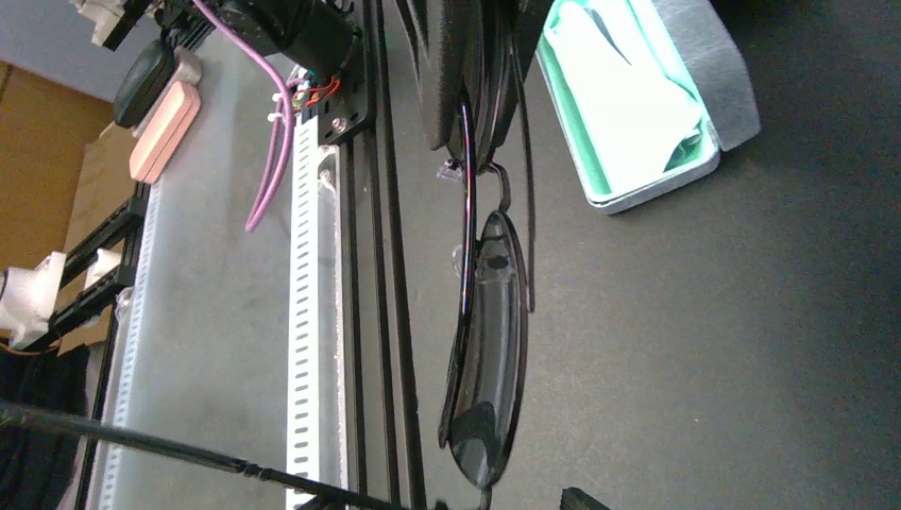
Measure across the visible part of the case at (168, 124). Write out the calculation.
Actual span: about 16.9 cm
Edges: (138, 179), (191, 85)
Span in the image = sqrt((191 - 138)^2 + (179 - 85)^2) = 108 px
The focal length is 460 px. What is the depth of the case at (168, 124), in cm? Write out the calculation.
Depth = focal length * actual span / span in the image = 460 * 16.9 / 108 = 72.0 cm
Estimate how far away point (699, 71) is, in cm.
16.9
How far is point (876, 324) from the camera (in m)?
0.181
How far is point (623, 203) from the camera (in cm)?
24.5
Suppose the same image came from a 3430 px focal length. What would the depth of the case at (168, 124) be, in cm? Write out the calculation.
Depth = focal length * actual span / span in the image = 3430 * 16.9 / 108 = 536.7 cm
